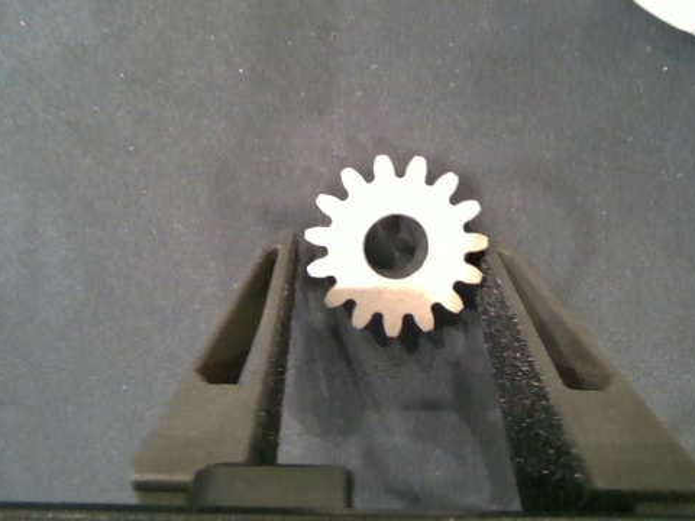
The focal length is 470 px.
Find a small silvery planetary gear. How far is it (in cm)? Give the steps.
Location: (390, 294)
Edges: (322, 195), (453, 283)
Size in the image = √((453 − 322)² + (283 − 195)²) = 158 px
Physical size ≈ 3.6 cm
Depth = focal length × physical size ÷ size in the image = 470 × 3.6 ÷ 158 = 10.7 cm
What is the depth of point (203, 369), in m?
0.078
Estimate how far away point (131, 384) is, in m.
0.139
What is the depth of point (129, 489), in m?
0.143
